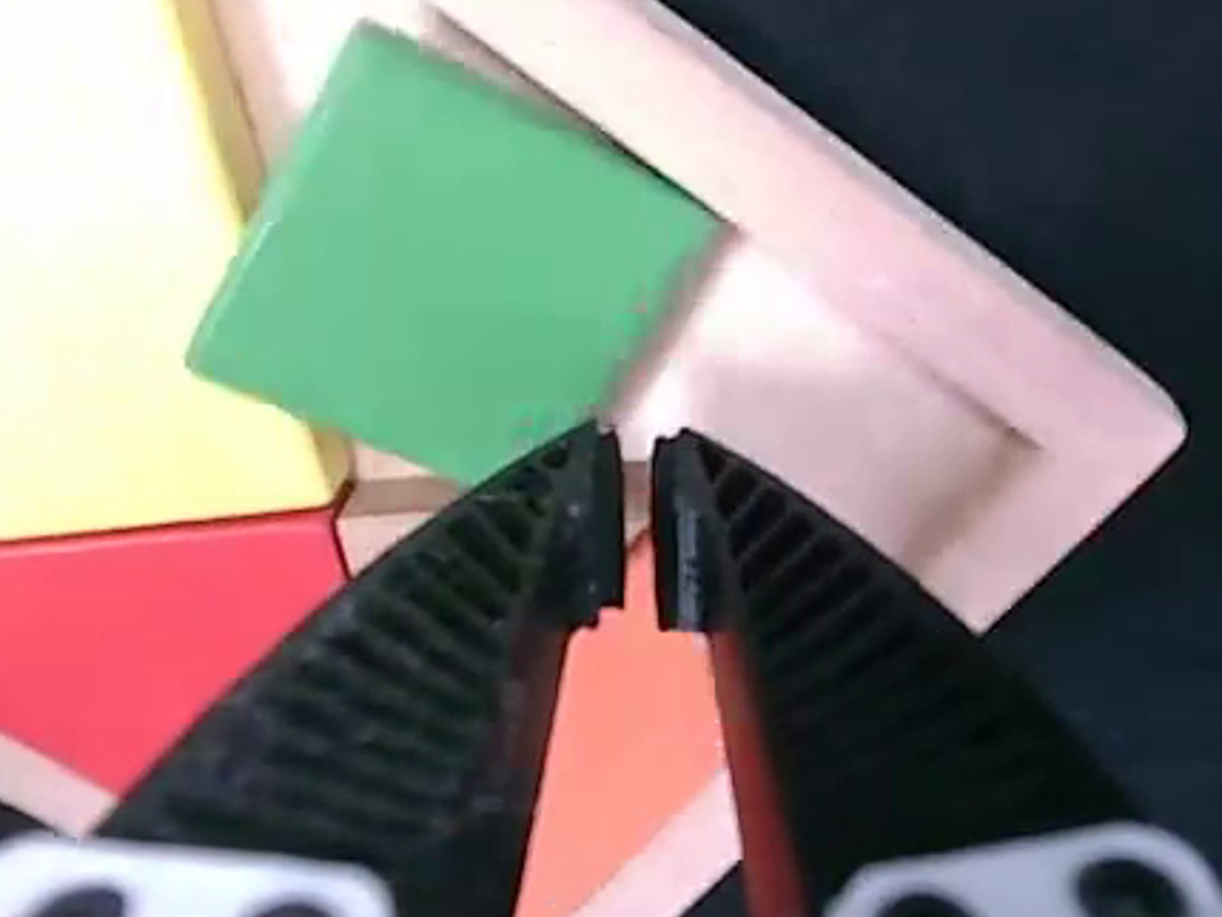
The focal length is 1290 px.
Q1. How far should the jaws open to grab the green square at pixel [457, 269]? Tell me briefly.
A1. Maybe 38 millimeters.

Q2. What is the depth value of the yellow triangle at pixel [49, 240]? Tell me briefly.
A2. Depth: 127 millimeters.

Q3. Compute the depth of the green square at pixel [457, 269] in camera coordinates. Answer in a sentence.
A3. I'd say 123 millimeters.

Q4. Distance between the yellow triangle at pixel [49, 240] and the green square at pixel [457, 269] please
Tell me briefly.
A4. Best guess: 41 millimeters.

